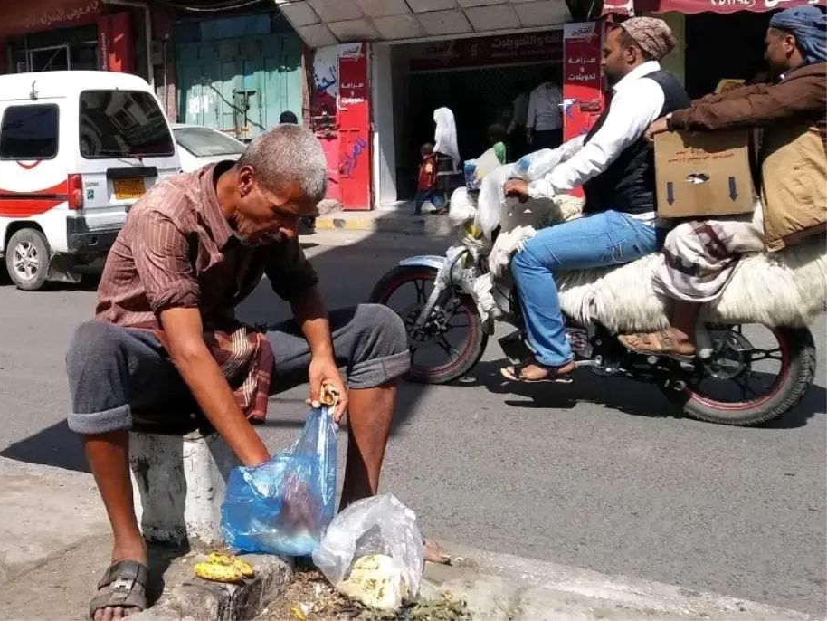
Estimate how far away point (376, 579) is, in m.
3.062
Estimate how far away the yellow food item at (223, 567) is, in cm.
307.0
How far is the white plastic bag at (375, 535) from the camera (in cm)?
311.5
